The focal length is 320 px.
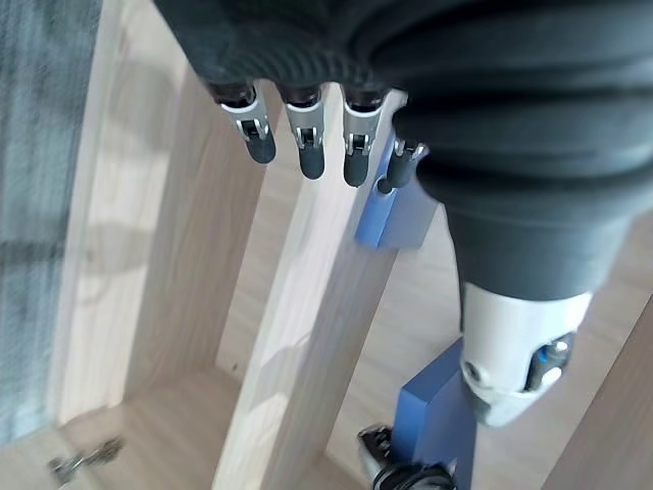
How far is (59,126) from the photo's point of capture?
0.48 meters

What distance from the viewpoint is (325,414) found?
572mm

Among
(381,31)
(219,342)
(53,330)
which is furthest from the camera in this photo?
(219,342)

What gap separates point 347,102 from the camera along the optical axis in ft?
0.45

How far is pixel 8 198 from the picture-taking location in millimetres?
461

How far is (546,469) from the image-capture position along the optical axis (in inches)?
18.89

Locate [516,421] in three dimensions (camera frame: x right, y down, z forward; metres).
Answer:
(0.284, 0.246, 0.497)

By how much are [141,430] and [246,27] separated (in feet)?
2.19

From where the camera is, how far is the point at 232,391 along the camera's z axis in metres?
0.65

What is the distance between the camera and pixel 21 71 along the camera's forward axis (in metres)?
0.43

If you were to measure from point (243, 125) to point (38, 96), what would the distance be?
0.52m

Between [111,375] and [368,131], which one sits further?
[111,375]

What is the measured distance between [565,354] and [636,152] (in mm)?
46

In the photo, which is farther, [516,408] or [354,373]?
[354,373]

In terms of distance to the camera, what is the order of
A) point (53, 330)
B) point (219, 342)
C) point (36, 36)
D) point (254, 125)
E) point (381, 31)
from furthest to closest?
point (219, 342) > point (53, 330) > point (36, 36) > point (254, 125) > point (381, 31)

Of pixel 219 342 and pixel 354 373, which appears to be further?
pixel 219 342

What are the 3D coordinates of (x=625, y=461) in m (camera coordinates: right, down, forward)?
(0.358, 0.244, 0.385)

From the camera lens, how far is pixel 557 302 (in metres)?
0.07

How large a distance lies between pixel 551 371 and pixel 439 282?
497mm

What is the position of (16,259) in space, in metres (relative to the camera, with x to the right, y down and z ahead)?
(-0.490, -0.005, 0.491)

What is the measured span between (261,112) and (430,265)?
1.532 feet

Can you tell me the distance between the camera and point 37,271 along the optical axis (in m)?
0.52

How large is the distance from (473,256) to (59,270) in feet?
2.23
